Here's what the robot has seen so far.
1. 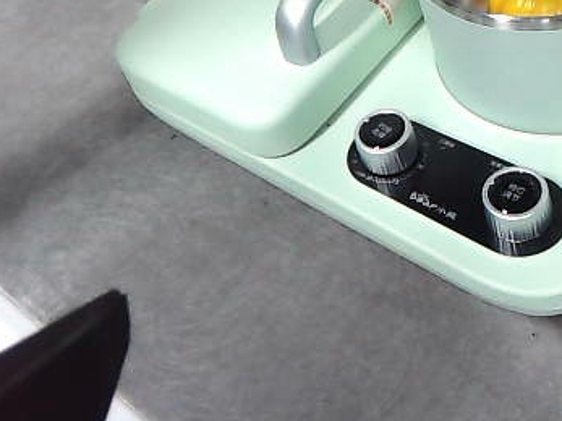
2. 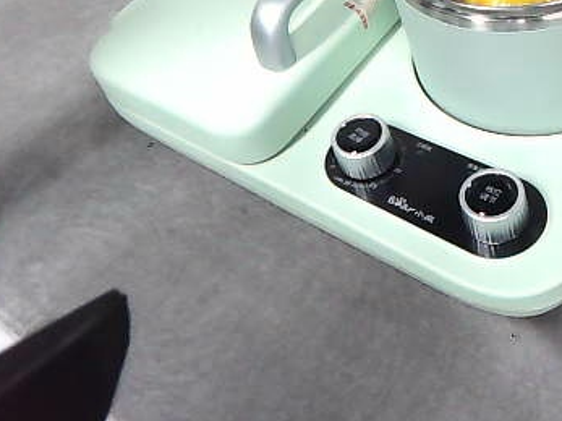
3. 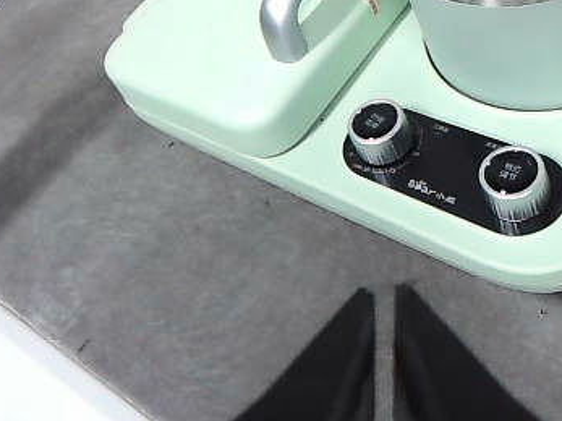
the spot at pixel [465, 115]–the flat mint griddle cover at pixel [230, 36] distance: 6.3 inches.
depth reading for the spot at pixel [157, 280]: 19.6 inches.
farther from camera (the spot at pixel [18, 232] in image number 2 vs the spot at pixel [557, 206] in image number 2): The spot at pixel [18, 232] in image number 2.
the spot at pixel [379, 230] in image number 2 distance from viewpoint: 15.2 inches.
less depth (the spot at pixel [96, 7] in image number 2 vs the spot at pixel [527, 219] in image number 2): The spot at pixel [527, 219] in image number 2.
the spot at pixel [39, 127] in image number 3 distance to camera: 25.2 inches.
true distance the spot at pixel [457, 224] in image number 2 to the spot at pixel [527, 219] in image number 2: 1.4 inches.
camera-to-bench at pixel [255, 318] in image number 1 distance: 17.7 inches.
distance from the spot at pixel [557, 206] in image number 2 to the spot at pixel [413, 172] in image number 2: 3.2 inches.
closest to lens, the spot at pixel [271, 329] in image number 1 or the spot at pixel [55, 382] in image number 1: The spot at pixel [55, 382] in image number 1.
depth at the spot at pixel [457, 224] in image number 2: 14.5 inches.
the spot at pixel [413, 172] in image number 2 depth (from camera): 15.6 inches.
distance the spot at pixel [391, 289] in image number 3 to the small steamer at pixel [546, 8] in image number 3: 7.2 inches.
